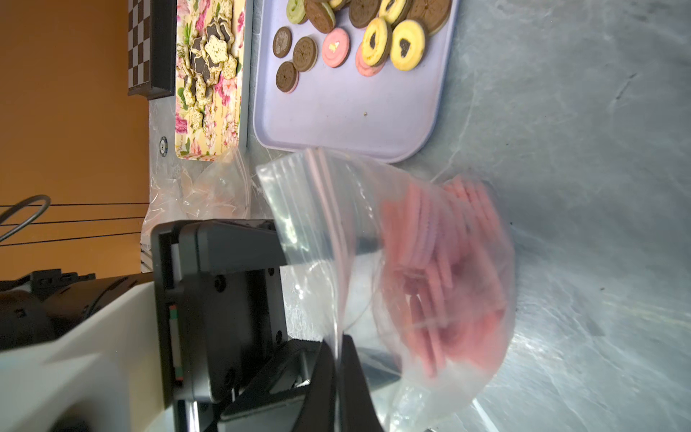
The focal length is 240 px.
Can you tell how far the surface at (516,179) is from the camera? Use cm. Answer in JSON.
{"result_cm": 15.8}
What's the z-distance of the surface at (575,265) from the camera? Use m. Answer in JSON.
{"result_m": 0.143}
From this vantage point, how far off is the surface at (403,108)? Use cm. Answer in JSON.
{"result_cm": 20.0}
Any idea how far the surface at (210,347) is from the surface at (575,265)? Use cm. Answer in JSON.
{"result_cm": 20.1}
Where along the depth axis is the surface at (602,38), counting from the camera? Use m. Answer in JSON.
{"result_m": 0.133}
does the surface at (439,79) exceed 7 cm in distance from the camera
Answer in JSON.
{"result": true}
